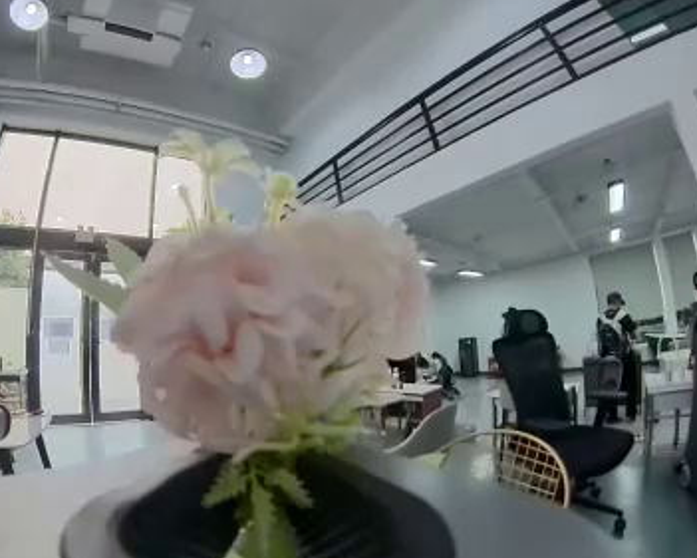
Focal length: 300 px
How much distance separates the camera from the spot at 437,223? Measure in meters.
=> 4.37
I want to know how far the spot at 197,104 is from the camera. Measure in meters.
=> 4.35
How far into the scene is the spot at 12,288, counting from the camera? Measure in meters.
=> 2.46
